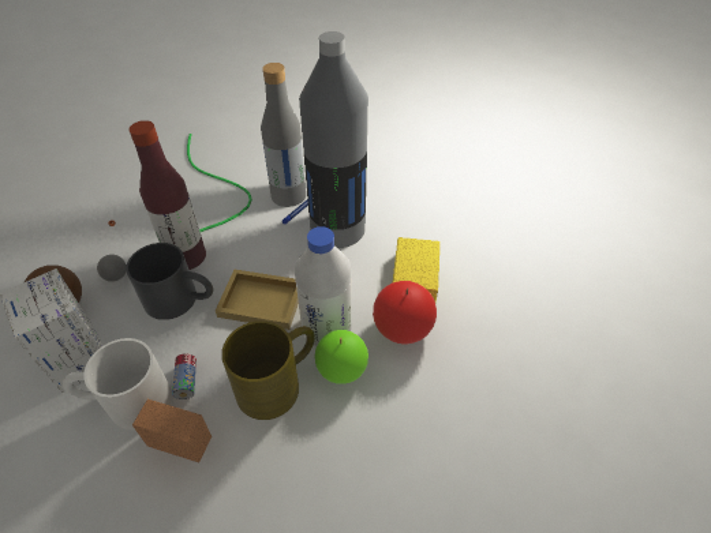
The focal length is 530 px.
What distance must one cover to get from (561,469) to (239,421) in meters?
0.37

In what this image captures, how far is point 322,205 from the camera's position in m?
0.76

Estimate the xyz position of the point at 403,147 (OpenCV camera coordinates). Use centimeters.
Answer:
(8.8, -22.0, 98.8)

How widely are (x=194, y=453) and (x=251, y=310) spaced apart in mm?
216

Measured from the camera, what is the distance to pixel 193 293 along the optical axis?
0.73 m

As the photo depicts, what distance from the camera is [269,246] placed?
0.82 metres

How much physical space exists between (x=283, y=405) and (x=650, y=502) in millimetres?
410

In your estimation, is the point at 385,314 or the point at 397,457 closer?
the point at 397,457

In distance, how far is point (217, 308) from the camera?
721 mm

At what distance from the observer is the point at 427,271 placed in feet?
2.42

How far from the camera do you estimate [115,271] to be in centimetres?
74.9

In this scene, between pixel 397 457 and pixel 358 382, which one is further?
pixel 358 382

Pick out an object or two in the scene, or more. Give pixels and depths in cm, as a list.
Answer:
- box [51,326]: 57.9 cm
- bottle [281,141]: 78.2 cm

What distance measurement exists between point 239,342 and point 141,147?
0.27m

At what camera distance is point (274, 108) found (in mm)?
756

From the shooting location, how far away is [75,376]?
1.929ft

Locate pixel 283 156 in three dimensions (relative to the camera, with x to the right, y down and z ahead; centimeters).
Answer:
(-11.0, -16.8, 80.2)
